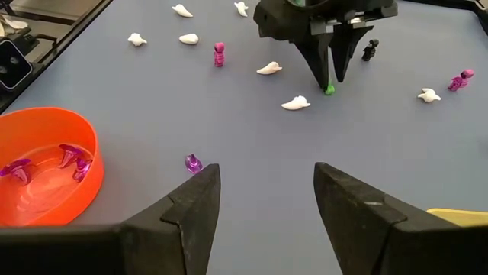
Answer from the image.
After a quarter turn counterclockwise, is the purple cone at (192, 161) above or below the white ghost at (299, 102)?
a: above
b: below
b

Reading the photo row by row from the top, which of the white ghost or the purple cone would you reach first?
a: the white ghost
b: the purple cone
a

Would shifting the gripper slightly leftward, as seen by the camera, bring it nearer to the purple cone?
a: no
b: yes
b

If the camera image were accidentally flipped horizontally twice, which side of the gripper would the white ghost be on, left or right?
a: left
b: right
b

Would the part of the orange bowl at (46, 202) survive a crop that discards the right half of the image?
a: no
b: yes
b

